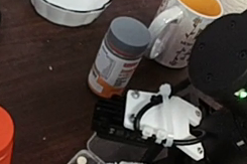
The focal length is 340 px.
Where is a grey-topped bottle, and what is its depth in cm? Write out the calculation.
Position in the image: (116, 55)
Edges: (99, 48), (136, 67)
Span in pixels = sqrt((136 - 99)^2 + (67 - 48)^2) = 42 px
Real span: about 5.1 cm
Depth = focal length * real span / span in pixels = 340 * 5.1 / 42 = 41.3 cm
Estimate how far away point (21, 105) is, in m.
0.425
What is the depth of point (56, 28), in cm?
52.4
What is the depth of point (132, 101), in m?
0.274
